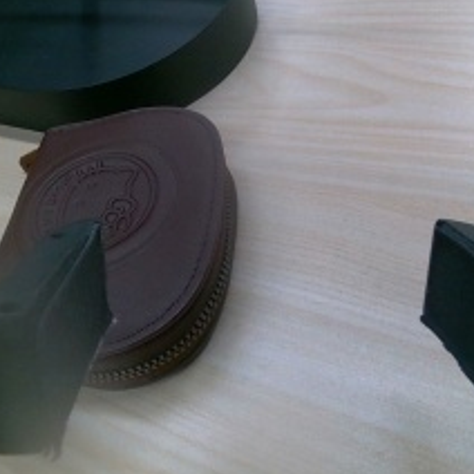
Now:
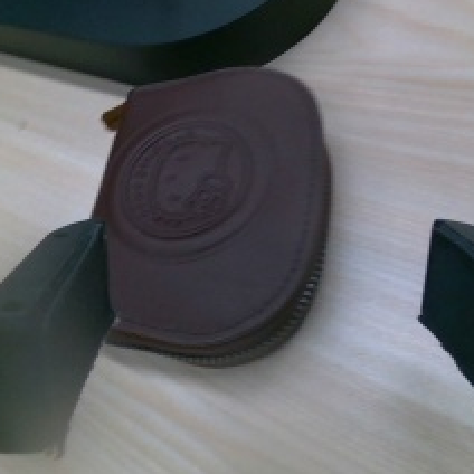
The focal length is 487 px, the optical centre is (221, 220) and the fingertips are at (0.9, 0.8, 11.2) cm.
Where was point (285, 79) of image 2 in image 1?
[190, 115]
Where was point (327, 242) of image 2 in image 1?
[233, 262]
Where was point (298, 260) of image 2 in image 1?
[198, 267]
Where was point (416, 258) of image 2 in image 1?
[319, 271]
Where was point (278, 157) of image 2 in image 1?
[181, 179]
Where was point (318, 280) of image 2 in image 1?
[223, 294]
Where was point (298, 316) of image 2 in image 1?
[202, 326]
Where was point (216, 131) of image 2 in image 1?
[124, 160]
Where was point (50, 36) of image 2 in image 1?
out of view
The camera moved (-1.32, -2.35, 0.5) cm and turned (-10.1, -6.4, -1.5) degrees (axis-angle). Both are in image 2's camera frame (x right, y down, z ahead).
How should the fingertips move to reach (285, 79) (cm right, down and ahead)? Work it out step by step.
In image 1: (190, 115)
Lens distortion: small
Corrected for the turn = (190, 115) rotated by (10.1, 6.4, 1.5) degrees = (248, 21)
Parallax in y = 21 - 79 = -58 px
Pixels from centre = 21 - 220 = -199 px
Depth = (focal length · move down - pixels from centre · move ahead) / parallax = (487 · (-2.35) - (-199) · 0.5) / (-58) = (-1144.45 - (-99.5)) / (-58) = -1044.95 / (-58) = 18.0 cm
Right of the camera = (x - centre x) · depth / focal length = (285 - 221) · 18.0 / 487 = 2.4 cm
Down from the camera = (y - centre y) · depth / focal length = (79 - 220) · 18.0 / 487 = -5.2 cm
From the fingertips = (right, down, depth) - fingertips = (2.4, -5.2, 18.0) - (0.9, 0.8, 11.2) = (1.5, -6.0, 6.8) cm
Is that point where the fingertips would close? no
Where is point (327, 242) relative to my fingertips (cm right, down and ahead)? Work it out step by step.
In image 1: (233, 262)
Lens distortion: small
Corrected for the turn = (233, 262) rotated by (10.1, 6.4, 1.5) degrees = (288, 177)
Parallax in y = 177 - 242 = -65 px
Pixels from centre = 177 - 220 = -43 px
Depth = (focal length · move down - pixels from centre · move ahead) / parallax = (487 · (-2.35) - (-43) · 0.5) / (-65) = (-1144.45 - (-21.5)) / (-65) = -1122.95 / (-65) = 17.3 cm
Right of the camera = (x - centre x) · depth / focal length = (327 - 221) · 17.3 / 487 = 3.8 cm
Down from the camera = (y - centre y) · depth / focal length = (242 - 220) · 17.3 / 487 = 0.8 cm
From the fingertips = (right, down, depth) - fingertips = (3.8, 0.8, 17.3) - (0.9, 0.8, 11.2) = (2.9, 0.0, 6.1) cm
Is that point where the fingertips would close? no
